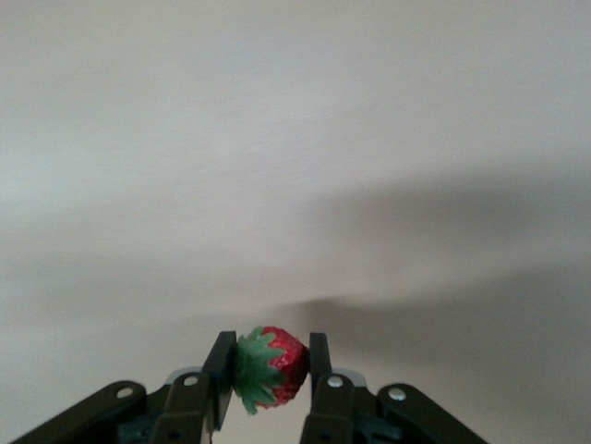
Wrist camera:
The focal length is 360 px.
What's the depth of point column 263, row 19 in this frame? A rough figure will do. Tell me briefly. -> 0.19 meters.
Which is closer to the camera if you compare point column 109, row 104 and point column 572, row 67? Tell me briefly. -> Point column 572, row 67, it seems.
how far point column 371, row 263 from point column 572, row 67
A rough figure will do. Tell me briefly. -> Around 0.13 meters, point to point.
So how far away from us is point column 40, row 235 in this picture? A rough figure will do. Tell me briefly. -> Roughly 0.23 meters.
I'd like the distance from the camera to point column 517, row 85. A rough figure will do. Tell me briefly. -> 0.17 meters from the camera.
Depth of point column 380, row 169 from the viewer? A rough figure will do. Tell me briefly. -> The camera is 0.19 meters from point column 380, row 169.
